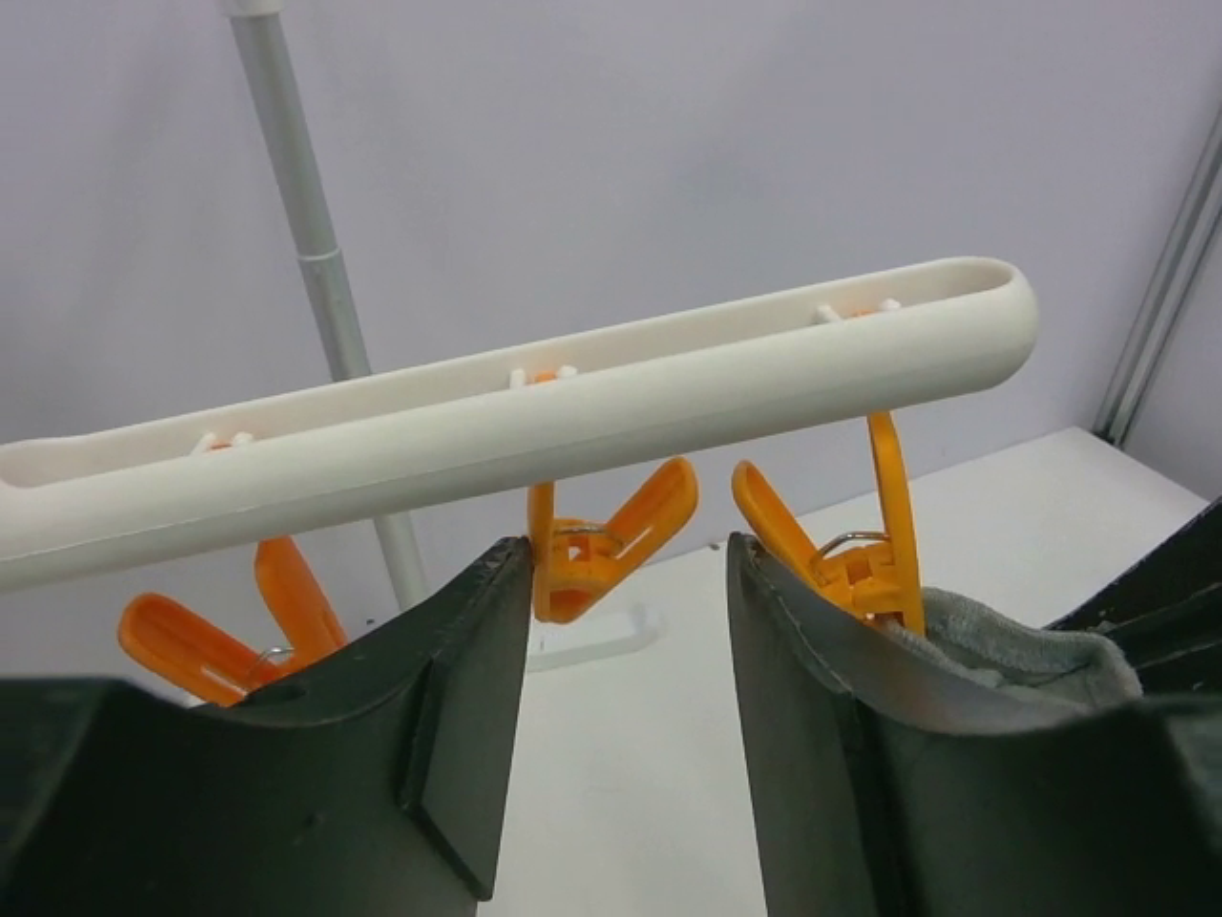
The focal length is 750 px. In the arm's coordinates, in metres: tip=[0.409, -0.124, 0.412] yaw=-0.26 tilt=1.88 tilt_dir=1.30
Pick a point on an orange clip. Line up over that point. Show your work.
Orange clip: at (871, 581)
Spot straight below the gripper: (625, 555)
Error right in the picture ≈ 0.046 m
Error up in the picture ≈ -0.012 m
Picture right, in the arm's axes = (cos(yaw), sin(yaw)) = (cos(-0.26), sin(-0.26)) = (0.966, -0.257)
Picture up, in the arm's axes = (-sin(yaw), cos(yaw)) = (0.257, 0.966)
Move = error right × picture right + error up × picture up = 0.046 × (0.966, -0.257) + (-0.012) × (0.257, 0.966) = (0.041, -0.023) m
New position = tip + move = (0.409, -0.124) + (0.041, -0.023) = (0.450, -0.147) m
Distance to move = √(0.041² + (-0.023)²) = 0.047 m
Lined up before the move (within 0.02 m)? 0.047 ≥ 0.02, so no
